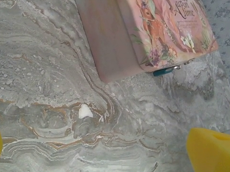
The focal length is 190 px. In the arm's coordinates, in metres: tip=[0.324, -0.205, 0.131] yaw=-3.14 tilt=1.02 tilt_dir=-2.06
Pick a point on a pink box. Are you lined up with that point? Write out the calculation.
Pink box: pixel (145, 11)
Going straight down, the gripper lands at: (20, 142)
Error right in the picture ≈ 0.095 m
Error up in the picture ≈ 0.145 m
Picture right, in the arm's axes = (cos(yaw), sin(yaw)) = (cos(-3.14), sin(-3.14)) = (-1.000, -0.002)
Picture up, in the arm's axes = (-sin(yaw), cos(yaw)) = (0.002, -1.000)
Move = error right * picture right + error up * picture up = 0.095 * (-1.000, -0.002) + 0.145 * (0.002, -1.000) = (-0.095, -0.145) m
Target = tip + move = (0.324, -0.205) + (-0.095, -0.145) = (0.229, -0.350) m
Distance to move = sqrt((-0.095)^2 + (-0.145)^2) = 0.173 m
Lined up (within 0.02 m)? 0.173 >= 0.02, so no
